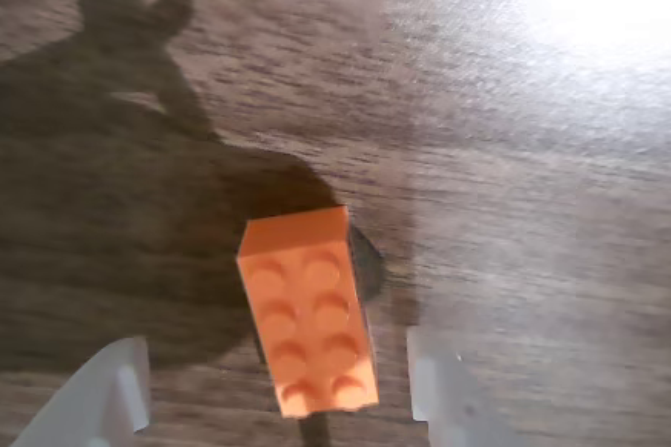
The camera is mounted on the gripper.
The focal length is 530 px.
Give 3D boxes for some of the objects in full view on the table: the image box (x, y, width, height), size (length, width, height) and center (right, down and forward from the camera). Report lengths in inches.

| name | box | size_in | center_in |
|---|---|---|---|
| orange toy brick | [238, 207, 140, 211] | [1.2, 0.7, 0.9] | [-0.2, 0.5, 4.0] |

